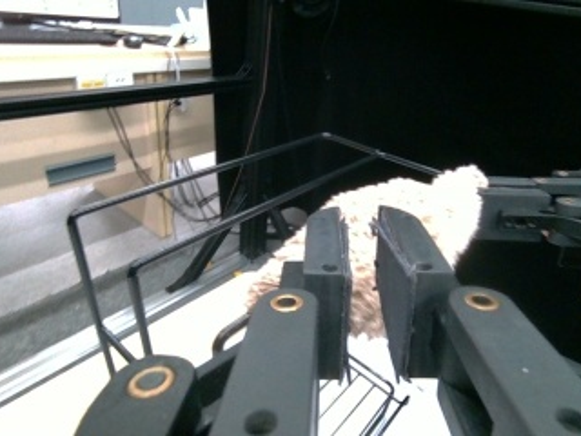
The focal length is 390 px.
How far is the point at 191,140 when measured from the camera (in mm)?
1577

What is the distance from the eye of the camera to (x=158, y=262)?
5.040ft

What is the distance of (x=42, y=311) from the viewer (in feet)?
4.20

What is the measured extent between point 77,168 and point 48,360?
0.59 m

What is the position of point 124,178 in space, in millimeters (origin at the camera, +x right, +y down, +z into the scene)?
(-691, -163, 1687)

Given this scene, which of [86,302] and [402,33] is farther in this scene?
[86,302]

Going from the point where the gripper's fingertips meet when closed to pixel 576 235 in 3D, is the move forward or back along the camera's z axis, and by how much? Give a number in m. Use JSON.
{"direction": "forward", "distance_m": 0.050}

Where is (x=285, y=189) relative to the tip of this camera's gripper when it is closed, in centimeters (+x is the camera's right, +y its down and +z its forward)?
(-3.3, -11.1, 135.6)

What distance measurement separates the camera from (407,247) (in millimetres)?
83

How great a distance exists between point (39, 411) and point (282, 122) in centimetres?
109.0

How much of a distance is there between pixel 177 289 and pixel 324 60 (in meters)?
0.92

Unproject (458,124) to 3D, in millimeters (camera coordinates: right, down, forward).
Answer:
(451, -251, 1024)

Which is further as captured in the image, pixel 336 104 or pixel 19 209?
pixel 19 209

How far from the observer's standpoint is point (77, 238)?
189 millimetres

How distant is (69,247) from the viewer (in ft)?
5.14

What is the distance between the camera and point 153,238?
1.66m

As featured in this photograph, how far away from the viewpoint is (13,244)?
5.101 feet

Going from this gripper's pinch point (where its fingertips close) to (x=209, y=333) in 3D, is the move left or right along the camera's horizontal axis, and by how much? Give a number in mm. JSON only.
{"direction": "left", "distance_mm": 116}

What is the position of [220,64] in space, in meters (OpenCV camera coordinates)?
(-0.218, -0.482, 1.247)

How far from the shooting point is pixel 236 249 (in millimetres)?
1638

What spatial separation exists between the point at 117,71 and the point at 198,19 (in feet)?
1.83

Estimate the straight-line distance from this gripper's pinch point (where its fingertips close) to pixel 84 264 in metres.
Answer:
0.14

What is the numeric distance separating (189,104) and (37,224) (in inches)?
32.27

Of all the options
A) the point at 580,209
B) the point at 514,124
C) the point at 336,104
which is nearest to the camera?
the point at 580,209

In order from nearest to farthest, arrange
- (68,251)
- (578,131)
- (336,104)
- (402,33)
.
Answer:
1. (578,131)
2. (402,33)
3. (336,104)
4. (68,251)

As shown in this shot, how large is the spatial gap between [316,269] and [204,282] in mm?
1425

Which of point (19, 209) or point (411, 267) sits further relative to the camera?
point (19, 209)
